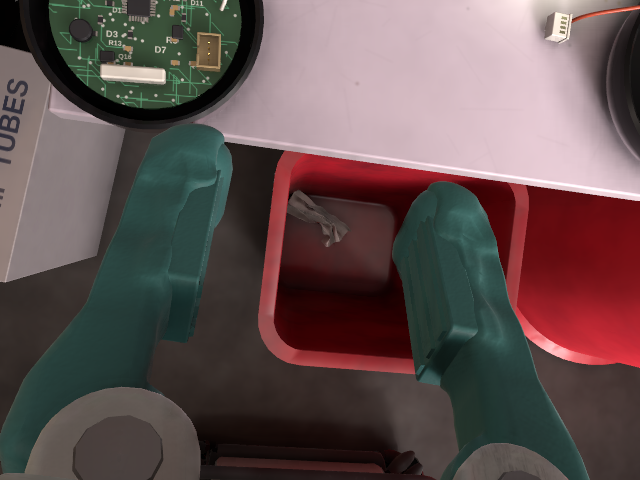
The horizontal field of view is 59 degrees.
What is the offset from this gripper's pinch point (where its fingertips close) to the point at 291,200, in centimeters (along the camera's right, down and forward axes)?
(-4.3, -5.2, 74.1)

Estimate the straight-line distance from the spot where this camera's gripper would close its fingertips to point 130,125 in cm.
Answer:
10.6

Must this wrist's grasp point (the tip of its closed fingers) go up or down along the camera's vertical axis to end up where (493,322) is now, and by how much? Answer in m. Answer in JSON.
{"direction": "down", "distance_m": 0.023}

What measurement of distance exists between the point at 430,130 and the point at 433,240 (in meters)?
0.140

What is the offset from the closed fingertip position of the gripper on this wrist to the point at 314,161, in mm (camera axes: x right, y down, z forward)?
(-6, -79, 505)

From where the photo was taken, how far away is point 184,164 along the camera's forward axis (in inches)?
4.03

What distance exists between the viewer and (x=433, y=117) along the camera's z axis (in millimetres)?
239

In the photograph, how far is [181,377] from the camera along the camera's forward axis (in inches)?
34.42

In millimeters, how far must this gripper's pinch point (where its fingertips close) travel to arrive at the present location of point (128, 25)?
125

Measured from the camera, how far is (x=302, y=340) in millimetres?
603

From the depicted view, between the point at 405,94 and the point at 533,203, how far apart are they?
0.686 metres

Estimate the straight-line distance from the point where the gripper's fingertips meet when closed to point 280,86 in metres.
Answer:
0.119

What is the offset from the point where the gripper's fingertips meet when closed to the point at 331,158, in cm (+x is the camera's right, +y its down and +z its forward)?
(1.3, -7.9, 48.2)

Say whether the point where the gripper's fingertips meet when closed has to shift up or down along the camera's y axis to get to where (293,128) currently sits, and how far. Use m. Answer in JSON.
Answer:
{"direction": "up", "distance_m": 0.037}

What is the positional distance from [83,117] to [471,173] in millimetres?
161

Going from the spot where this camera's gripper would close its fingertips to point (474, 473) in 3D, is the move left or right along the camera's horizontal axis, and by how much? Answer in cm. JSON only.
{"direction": "right", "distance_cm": 2.0}

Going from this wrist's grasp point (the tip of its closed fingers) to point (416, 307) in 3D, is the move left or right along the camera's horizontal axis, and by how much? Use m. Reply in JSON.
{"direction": "right", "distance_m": 0.019}

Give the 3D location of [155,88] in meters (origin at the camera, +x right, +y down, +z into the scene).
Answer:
(-0.060, -0.055, 0.205)

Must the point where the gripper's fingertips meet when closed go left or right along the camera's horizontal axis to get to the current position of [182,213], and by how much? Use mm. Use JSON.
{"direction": "left", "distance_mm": 23}

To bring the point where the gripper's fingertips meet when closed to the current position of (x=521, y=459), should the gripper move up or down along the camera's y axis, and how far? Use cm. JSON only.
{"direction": "down", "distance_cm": 3.8}
